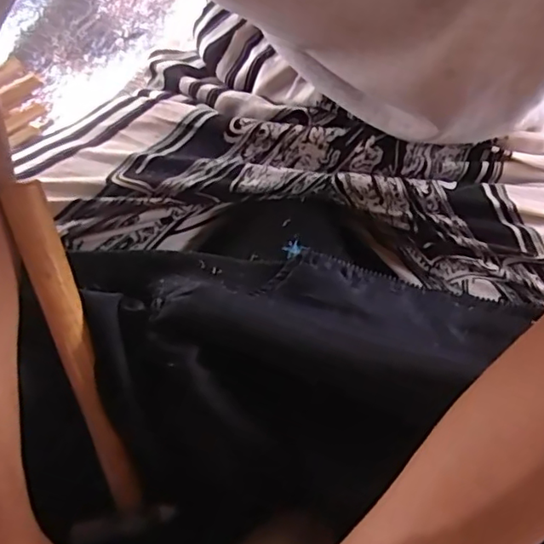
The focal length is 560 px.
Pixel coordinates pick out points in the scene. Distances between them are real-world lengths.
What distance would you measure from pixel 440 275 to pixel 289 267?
106 millimetres

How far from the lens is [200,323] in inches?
14.37

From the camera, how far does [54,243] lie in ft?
1.168

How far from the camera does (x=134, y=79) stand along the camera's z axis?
2.136 feet

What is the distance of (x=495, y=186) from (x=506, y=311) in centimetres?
9.1

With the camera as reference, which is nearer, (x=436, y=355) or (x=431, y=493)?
(x=431, y=493)

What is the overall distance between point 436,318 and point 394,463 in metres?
0.096

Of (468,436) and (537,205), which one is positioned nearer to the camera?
(468,436)

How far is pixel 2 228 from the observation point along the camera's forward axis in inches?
13.67

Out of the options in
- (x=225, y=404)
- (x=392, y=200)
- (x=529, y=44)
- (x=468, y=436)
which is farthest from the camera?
(x=392, y=200)

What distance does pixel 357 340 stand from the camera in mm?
370

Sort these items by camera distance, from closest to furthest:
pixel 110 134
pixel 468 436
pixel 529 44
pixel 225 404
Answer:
pixel 529 44
pixel 468 436
pixel 225 404
pixel 110 134

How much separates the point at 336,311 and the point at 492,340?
10.2 cm

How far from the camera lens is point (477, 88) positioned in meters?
0.285

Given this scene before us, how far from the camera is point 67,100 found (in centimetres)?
66.7

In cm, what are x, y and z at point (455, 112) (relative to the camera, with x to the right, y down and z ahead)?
(10.4, -9.0, 30.7)

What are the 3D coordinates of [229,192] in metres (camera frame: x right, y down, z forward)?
(-0.030, -0.057, 0.405)

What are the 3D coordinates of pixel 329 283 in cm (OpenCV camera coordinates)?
(4.0, 0.7, 38.6)

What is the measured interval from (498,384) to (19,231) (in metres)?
0.287

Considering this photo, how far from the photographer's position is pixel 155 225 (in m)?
0.418

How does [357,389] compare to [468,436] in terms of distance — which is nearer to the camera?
[468,436]

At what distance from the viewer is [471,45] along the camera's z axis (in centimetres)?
25.4

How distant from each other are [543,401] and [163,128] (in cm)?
32.5
